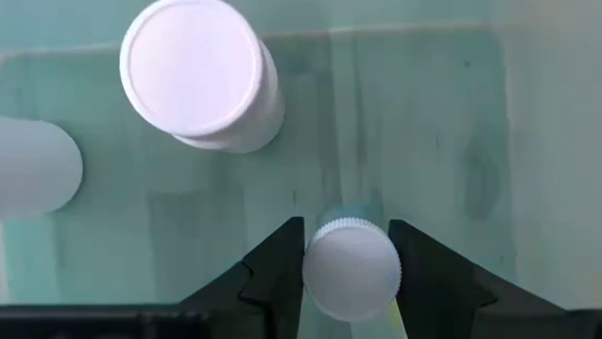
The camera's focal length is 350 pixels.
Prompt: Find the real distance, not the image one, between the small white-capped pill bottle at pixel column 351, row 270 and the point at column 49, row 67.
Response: 156 millimetres

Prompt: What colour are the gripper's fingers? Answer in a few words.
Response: Black

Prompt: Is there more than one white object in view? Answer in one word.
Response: Yes

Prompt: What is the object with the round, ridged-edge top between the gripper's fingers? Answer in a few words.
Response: A bottle with a screw cap

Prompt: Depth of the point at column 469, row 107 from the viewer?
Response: 154 millimetres

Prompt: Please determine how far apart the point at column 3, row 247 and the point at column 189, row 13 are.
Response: 148 millimetres

